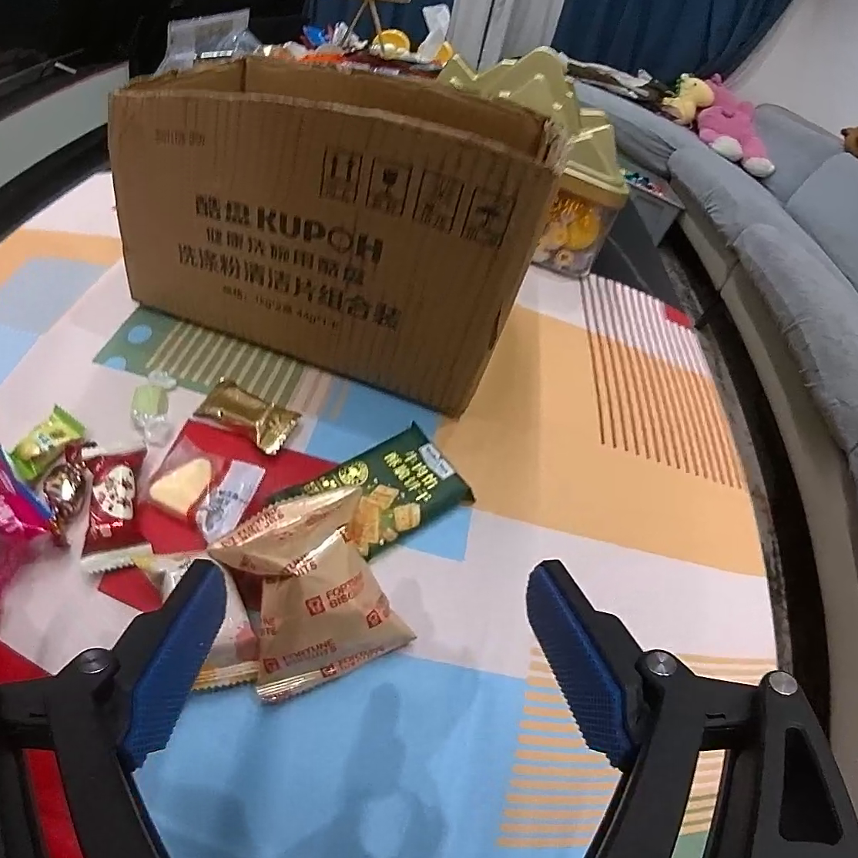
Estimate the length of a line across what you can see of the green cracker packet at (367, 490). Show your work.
Real size: about 4.6 cm
Edges: (351, 459), (394, 543)
Size in the image = sqrt((394 - 351)^2 + (543 - 459)^2) = 94 px
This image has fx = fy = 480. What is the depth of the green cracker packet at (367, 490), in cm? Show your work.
Distance from the camera = focal length * real size / size in the image = 480 * 4.6 / 94 = 23.5 cm
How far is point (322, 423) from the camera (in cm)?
25.6
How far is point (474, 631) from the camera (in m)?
0.198
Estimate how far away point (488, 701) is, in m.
0.178
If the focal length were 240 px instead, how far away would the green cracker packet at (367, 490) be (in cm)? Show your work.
Distance from the camera = focal length * real size / size in the image = 240 * 4.6 / 94 = 11.7 cm
